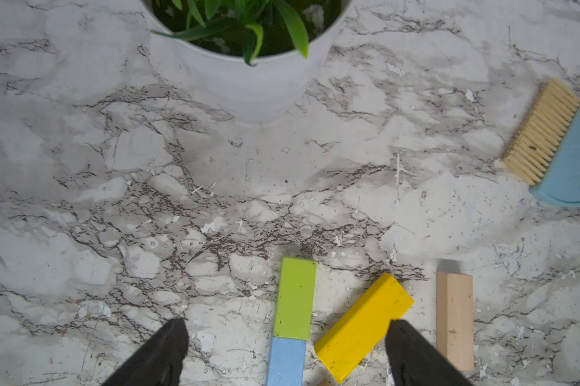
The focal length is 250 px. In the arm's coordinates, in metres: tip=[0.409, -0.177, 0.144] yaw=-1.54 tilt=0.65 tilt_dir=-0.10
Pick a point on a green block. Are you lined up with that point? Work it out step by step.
Green block: at (295, 298)
Spot straight below the gripper: (269, 277)
Offset right in the image: about 0.021 m
Offset up in the image: about -0.015 m
Image right, in the arm's axes = (cos(yaw), sin(yaw)) = (cos(-1.54), sin(-1.54)) = (0.031, -1.000)
Image up, in the arm's axes = (-sin(yaw), cos(yaw)) = (1.000, 0.031)
Move = offset right * image right + offset up * image up = 0.021 * (0.031, -1.000) + (-0.015) * (1.000, 0.031) = (-0.014, -0.021) m
New position = tip + move = (0.409, -0.177) + (-0.014, -0.021) = (0.395, -0.198) m
Length of the move = sqrt((-0.014)^2 + (-0.021)^2) = 0.025 m
Lined up (within 0.02 m)? 0.025 >= 0.02, so no
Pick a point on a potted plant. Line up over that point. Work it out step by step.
Potted plant: at (253, 81)
Spot straight below the gripper: (269, 277)
Offset right in the image: about -0.015 m
Offset up in the image: about 0.117 m
Image right, in the arm's axes = (cos(yaw), sin(yaw)) = (cos(-1.54), sin(-1.54)) = (0.031, -1.000)
Image up, in the arm's axes = (-sin(yaw), cos(yaw)) = (1.000, 0.031)
Move = offset right * image right + offset up * image up = -0.015 * (0.031, -1.000) + 0.117 * (1.000, 0.031) = (0.117, 0.019) m
New position = tip + move = (0.409, -0.177) + (0.117, 0.019) = (0.526, -0.158) m
Length of the move = sqrt(0.117^2 + 0.019^2) = 0.119 m
Lined up already (within 0.02 m)? 0.119 >= 0.02, so no
